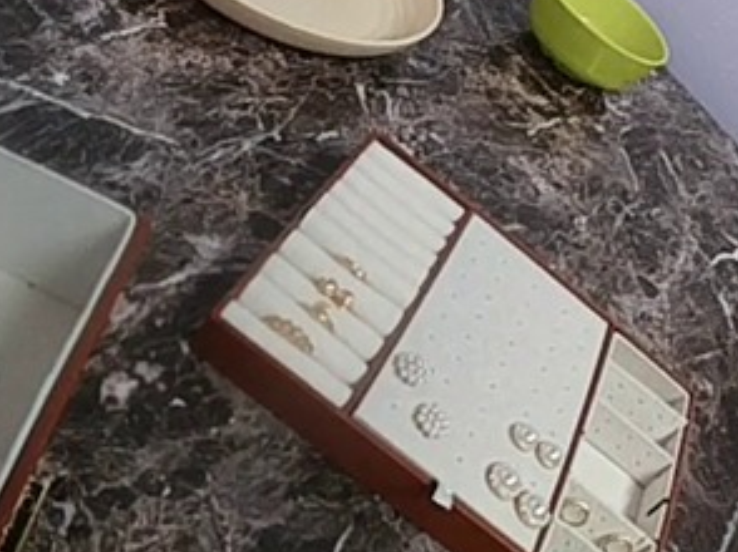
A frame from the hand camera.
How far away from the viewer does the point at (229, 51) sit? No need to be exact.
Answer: About 44 centimeters
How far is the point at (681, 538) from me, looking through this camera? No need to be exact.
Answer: About 39 centimeters
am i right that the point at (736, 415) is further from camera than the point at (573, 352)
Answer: Yep
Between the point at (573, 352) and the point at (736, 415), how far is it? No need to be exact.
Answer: About 16 centimeters
